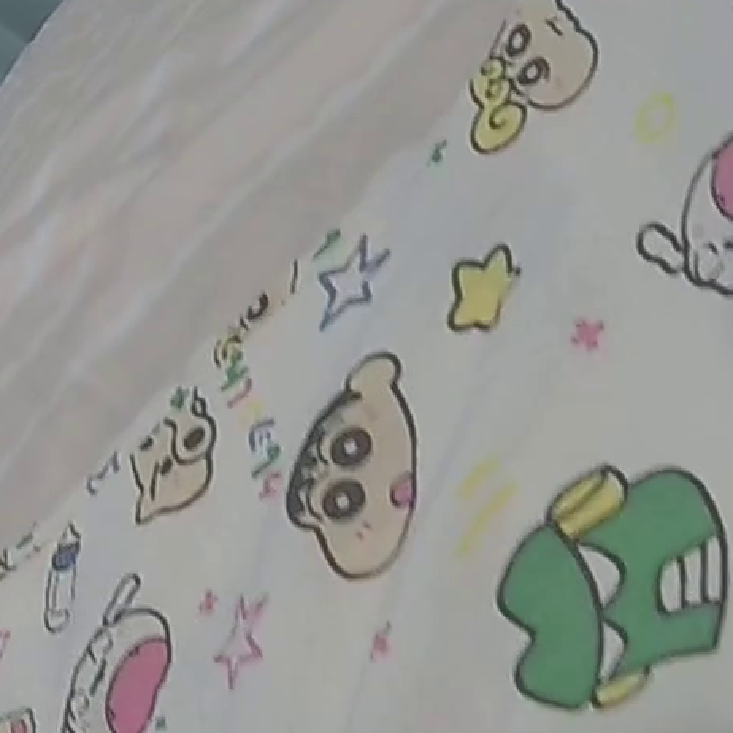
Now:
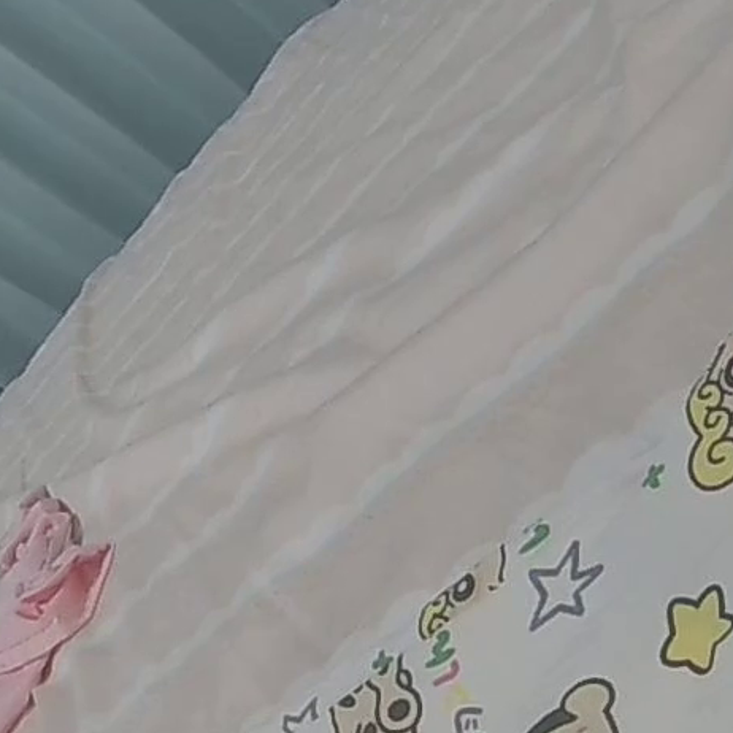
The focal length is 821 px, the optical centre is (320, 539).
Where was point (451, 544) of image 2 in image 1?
[250, 280]
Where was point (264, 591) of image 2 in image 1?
[81, 377]
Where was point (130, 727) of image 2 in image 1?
out of view
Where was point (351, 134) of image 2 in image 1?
out of view
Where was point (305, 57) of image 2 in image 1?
out of view
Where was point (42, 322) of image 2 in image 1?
out of view
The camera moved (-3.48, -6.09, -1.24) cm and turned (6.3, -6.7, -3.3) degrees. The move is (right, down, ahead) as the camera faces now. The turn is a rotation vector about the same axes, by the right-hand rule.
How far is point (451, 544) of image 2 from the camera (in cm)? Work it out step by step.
Match in image 1: (250, 280)
Lens distortion: small
Corrected for the turn = (250, 280) rotated by (-6.3, 6.7, 3.3) degrees = (359, 376)
Parallax in y = 376 - 544 = -168 px
Pixels from centre = 376 - 539 = -163 px
Depth = (focal length * move down - pixels from centre * move ahead) / parallax = (821 * (-6.09) - (-163) * (-1.24)) / (-168) = (-4999.89 - 202.12) / (-168) = -5202.01 / (-168) = 31.0 cm
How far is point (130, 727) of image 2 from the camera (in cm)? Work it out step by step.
Match in image 1: out of view, so can't triangulate
Estimated depth ~ 42.0 cm
